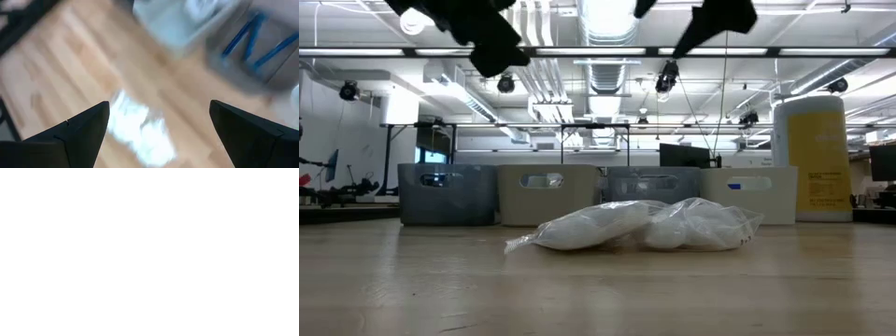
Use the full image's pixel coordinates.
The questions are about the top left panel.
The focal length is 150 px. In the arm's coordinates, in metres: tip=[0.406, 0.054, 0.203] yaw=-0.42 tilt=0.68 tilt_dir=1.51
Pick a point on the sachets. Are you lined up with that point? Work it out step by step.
Sachets: at (140, 128)
Where the gripper would land if lowered straight down: (183, 120)
Offset right in the image ≈ -0.079 m
Offset up in the image ≈ -0.015 m
Image right, in the arm's axes = (cos(yaw), sin(yaw)) = (cos(-0.42), sin(-0.42)) = (0.913, -0.408)
Image up, in the arm's axes = (-sin(yaw), cos(yaw)) = (0.408, 0.913)
Move = offset right × image right + offset up × image up = -0.079 × (0.913, -0.408) + (-0.015) × (0.408, 0.913) = (-0.078, 0.019) m
New position = tip + move = (0.406, 0.054) + (-0.078, 0.019) = (0.328, 0.073) m
Distance to move = √((-0.078)² + 0.019²) = 0.080 m
Lined up (within 0.02 m)? 0.080 ≥ 0.02, so no
